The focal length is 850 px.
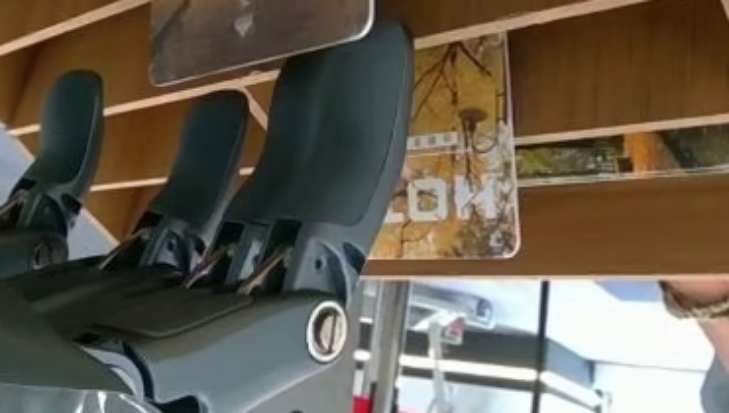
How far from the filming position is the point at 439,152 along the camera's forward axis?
0.166 meters

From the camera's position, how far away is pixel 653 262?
6.53 inches

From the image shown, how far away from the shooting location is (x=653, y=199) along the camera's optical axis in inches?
6.70

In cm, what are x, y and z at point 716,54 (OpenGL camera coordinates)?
(5.7, 2.5, -14.4)

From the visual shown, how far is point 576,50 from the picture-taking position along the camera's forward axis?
159 mm

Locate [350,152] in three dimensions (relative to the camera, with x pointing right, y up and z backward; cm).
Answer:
(-0.3, 0.9, -13.4)

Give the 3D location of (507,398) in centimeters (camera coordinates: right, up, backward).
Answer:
(74.1, -100.8, -474.9)

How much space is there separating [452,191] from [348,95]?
1.52 inches

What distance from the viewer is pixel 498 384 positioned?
15.626 feet

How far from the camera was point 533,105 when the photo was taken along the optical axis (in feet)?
0.528

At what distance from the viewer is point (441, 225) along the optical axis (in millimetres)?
166

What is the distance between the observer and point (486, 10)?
0.142 meters

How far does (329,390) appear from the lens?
2.573ft
